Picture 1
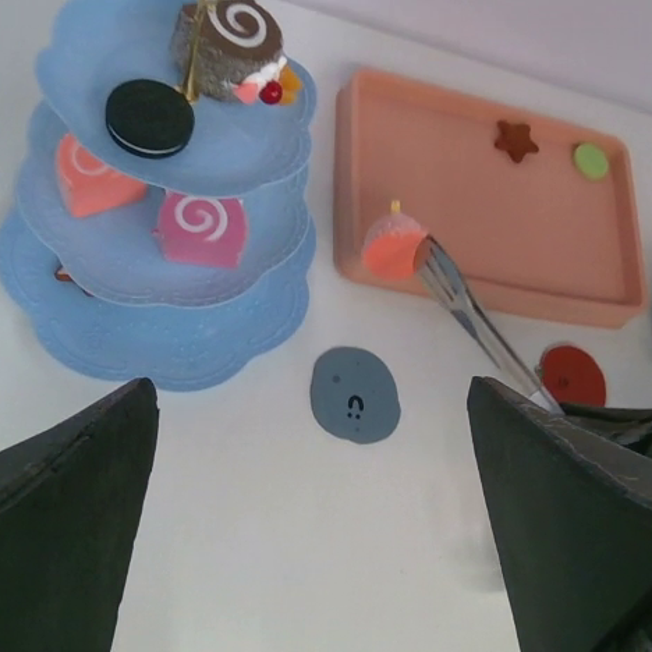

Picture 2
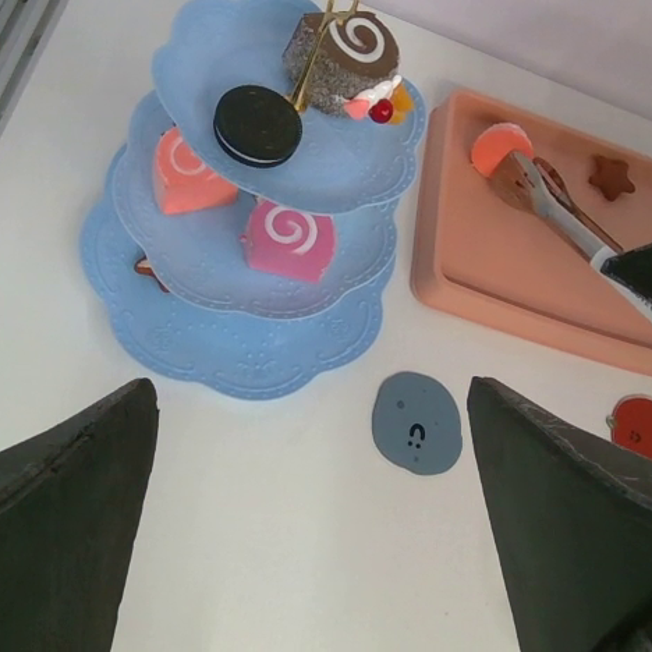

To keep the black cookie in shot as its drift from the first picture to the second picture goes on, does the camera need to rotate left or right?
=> Right.
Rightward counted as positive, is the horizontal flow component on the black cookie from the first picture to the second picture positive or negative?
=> Positive.
